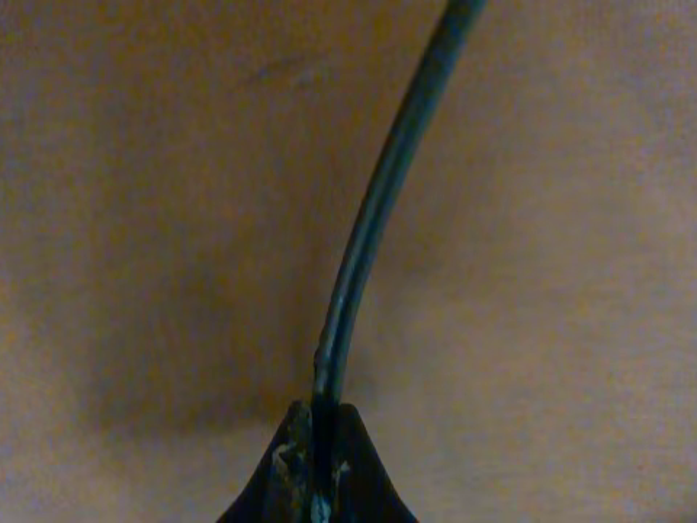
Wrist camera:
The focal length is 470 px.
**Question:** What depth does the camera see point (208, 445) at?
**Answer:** 0.100 m.

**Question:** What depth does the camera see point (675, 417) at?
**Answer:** 0.128 m.

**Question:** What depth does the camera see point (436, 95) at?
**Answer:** 0.118 m.

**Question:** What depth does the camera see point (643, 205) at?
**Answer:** 0.131 m.

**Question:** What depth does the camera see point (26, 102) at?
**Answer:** 0.096 m.

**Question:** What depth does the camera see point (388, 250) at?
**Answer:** 0.113 m.

